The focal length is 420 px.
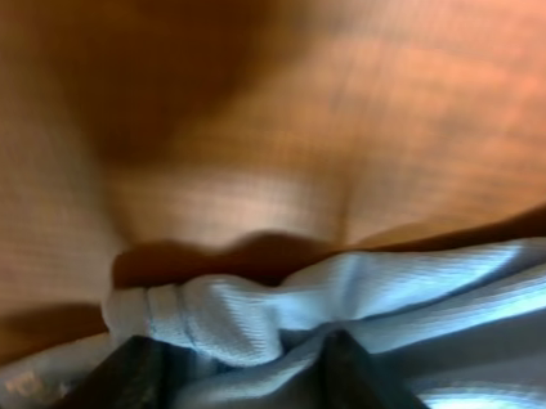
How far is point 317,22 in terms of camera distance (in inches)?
2.36

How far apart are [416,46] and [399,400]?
53 mm

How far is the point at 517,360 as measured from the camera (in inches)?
3.72

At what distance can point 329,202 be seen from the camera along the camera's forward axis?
0.08 metres

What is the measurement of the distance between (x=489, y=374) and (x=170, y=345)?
0.07m

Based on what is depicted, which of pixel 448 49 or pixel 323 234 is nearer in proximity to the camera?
pixel 448 49

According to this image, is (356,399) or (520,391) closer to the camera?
(356,399)

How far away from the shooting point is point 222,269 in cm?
8.9

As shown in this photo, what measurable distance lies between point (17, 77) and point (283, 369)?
2.87 inches

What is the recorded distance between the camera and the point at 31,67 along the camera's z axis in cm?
6.1

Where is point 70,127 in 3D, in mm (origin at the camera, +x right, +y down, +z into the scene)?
(-34, -13, 67)

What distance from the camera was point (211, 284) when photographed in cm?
8.5

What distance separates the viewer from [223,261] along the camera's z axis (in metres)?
0.09

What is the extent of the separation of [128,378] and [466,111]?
7.1 cm

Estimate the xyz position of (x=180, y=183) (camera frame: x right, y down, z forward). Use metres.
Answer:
(-0.017, -0.004, 0.076)

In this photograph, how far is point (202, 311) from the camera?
84mm

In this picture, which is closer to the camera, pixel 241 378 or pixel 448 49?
pixel 448 49

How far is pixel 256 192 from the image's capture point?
0.255ft

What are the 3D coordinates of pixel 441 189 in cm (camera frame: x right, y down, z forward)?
(3.1, -0.3, 8.0)
